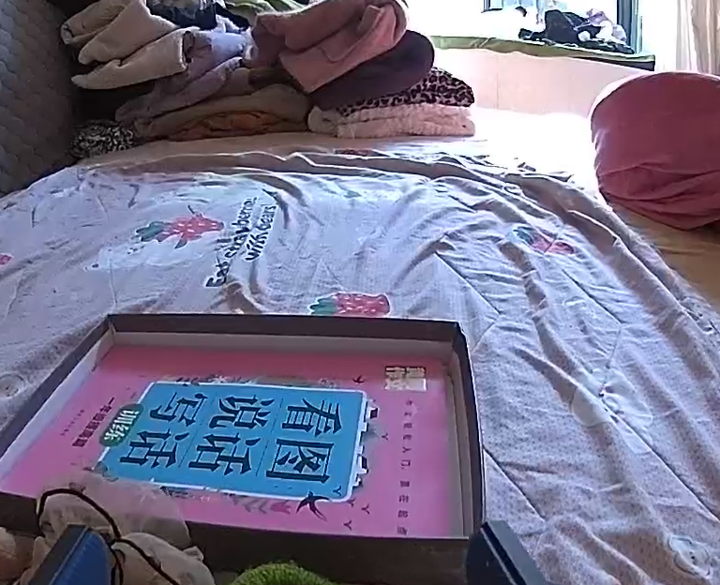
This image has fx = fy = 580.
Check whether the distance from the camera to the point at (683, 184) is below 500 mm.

no

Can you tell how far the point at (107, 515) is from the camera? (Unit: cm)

About 23.1 cm from the camera.

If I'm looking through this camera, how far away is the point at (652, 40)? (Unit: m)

The depth is 2.730 m.

